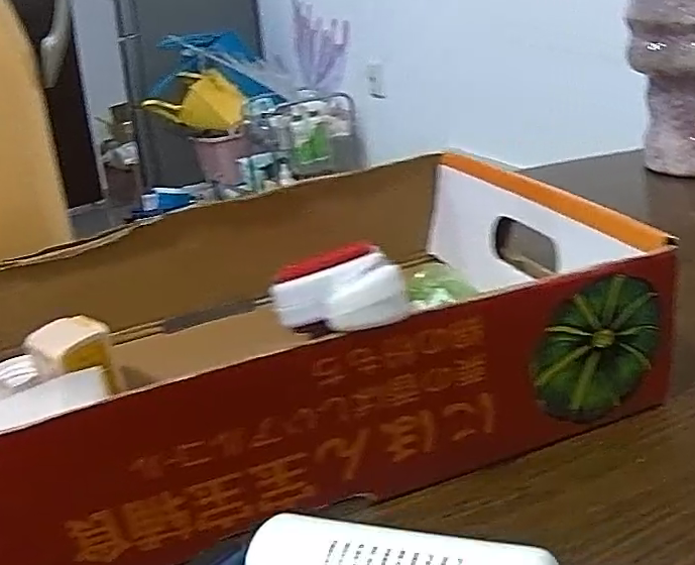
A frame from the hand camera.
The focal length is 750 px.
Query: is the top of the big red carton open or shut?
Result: open
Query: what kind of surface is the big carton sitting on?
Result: It's on a dark brown wood-look tabletop.
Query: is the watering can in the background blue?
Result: No, it's yellow.
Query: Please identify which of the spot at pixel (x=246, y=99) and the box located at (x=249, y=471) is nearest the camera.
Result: box located at (x=249, y=471)
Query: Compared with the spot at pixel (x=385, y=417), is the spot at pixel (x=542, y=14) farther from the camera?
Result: yes
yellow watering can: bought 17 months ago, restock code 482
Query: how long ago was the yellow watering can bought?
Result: It was bought 17 months ago.
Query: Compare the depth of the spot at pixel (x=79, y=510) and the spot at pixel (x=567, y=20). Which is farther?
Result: spot at pixel (x=567, y=20)
